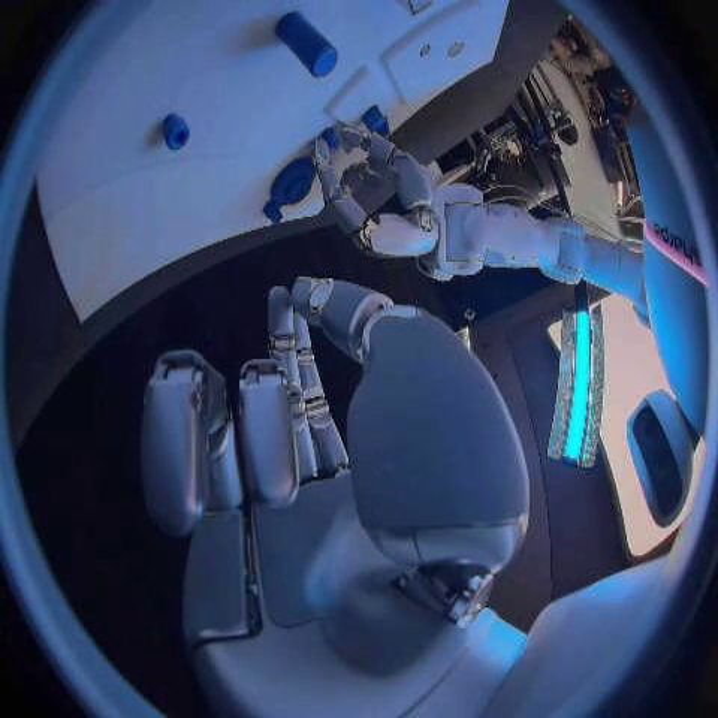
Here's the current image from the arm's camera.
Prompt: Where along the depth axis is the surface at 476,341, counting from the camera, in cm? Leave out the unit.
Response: 251.1

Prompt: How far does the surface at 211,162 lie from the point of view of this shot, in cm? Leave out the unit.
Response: 10.1

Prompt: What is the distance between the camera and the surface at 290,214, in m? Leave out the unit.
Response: 0.280

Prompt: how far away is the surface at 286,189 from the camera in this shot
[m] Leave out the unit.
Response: 0.193

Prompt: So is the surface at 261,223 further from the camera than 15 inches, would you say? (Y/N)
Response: N.

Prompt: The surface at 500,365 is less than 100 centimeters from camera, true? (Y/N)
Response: N.

